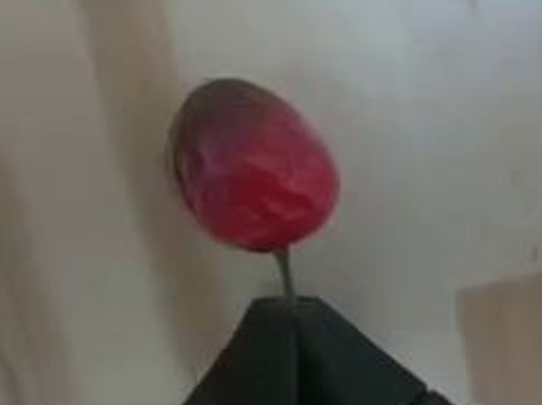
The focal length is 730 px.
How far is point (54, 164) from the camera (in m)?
0.104
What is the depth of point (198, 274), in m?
0.106
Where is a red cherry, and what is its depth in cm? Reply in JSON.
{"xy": [258, 166], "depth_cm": 8.9}
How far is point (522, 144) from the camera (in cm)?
10.1
